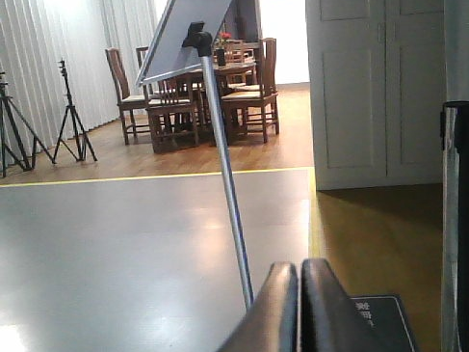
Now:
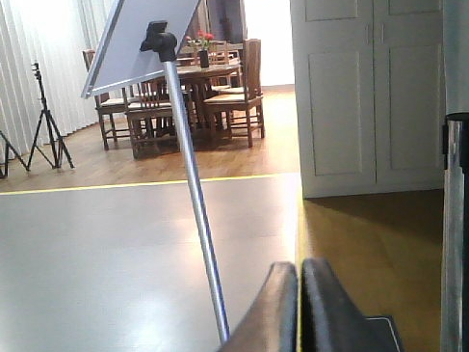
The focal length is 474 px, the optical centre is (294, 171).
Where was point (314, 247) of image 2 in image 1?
[326, 235]
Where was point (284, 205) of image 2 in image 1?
[298, 197]
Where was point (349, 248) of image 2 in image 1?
[359, 235]
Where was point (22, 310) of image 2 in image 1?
[57, 287]
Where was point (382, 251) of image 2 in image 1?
[391, 238]
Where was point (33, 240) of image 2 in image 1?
[62, 226]
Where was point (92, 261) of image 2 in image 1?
[119, 245]
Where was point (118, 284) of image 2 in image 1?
[144, 265]
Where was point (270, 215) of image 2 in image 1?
[284, 205]
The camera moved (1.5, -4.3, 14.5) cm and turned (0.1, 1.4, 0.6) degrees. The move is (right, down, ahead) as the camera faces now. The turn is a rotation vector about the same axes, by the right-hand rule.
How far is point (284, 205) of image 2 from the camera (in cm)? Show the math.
In image 1: (298, 197)
Lens distortion: small
With the camera's turn undone = (298, 197) rotated by (-0.1, -1.4, -0.6) degrees = (287, 198)
Disparity in y = 198 - 205 = -7 px, too small to triangulate
Depth by eye ≈ 297.0 cm
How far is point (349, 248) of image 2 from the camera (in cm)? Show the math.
In image 1: (359, 235)
Lens distortion: small
With the camera's turn undone = (359, 235) rotated by (-0.1, -1.4, -0.6) degrees = (348, 235)
Disparity in y = 235 - 248 = -13 px
Pixels from centre = 235 - 171 = 64 px
Depth = (focal length * move down - pixels from centre * move ahead) / disparity = (474 * (-4.3) - 64 * 14.5) / (-13) = (-2038.2 - 928) / (-13) = -2966.2 / (-13) = 228.2 cm
